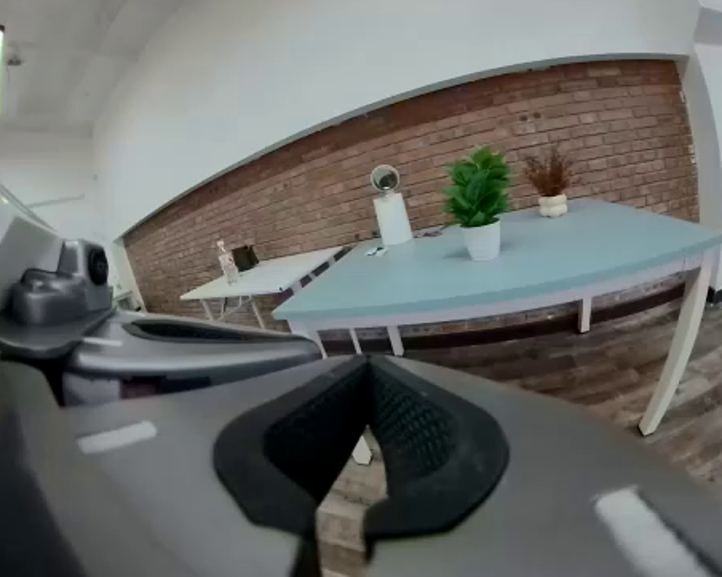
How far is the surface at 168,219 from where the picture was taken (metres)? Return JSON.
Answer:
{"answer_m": 1.823}
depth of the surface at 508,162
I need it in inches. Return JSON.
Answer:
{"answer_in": 35.9}
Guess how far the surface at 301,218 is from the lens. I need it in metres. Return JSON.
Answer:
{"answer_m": 1.373}
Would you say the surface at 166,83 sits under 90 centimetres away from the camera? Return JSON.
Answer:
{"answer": false}
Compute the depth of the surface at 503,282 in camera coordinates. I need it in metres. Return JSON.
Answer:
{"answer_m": 0.446}
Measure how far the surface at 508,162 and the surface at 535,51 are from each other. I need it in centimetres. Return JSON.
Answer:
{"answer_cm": 52.0}
